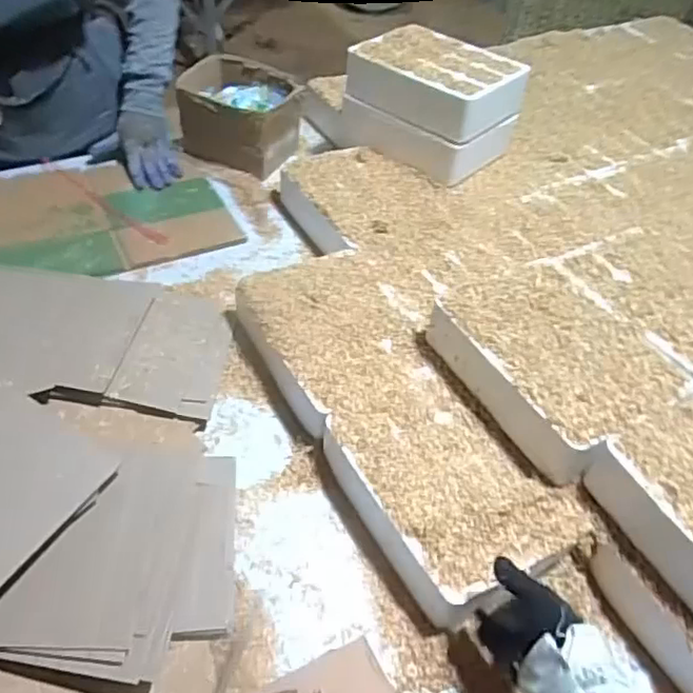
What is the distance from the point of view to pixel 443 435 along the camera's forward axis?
0.705m

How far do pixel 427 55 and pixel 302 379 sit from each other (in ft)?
2.089

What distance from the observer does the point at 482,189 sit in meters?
1.072

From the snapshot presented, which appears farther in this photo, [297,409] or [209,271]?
[209,271]

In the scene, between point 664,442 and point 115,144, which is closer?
point 664,442

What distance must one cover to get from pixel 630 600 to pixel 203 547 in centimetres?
41.4

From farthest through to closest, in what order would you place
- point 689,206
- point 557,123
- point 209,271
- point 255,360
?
1. point 557,123
2. point 689,206
3. point 209,271
4. point 255,360

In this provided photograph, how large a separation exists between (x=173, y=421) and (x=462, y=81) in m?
0.680

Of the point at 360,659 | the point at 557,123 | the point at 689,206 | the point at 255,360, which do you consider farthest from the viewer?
the point at 557,123

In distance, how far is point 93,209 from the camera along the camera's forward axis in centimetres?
102.4

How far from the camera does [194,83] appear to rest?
120.0cm

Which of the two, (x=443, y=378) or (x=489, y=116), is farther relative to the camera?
(x=489, y=116)

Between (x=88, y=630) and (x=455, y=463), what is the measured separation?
0.378 metres

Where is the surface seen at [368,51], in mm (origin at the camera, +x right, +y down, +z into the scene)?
(35, -482, 1058)

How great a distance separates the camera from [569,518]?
0.641 meters

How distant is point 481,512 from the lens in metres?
0.631

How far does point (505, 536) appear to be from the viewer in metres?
0.622

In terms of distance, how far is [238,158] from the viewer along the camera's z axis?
45.53 inches

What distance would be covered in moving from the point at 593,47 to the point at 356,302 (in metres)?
1.169

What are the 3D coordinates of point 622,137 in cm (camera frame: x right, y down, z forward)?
(53.7, -40.6, 126.0)

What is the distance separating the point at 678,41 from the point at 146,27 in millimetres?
1368

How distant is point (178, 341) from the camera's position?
81.5 cm

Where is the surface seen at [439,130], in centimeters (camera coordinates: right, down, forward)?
(14.8, -34.3, 102.8)
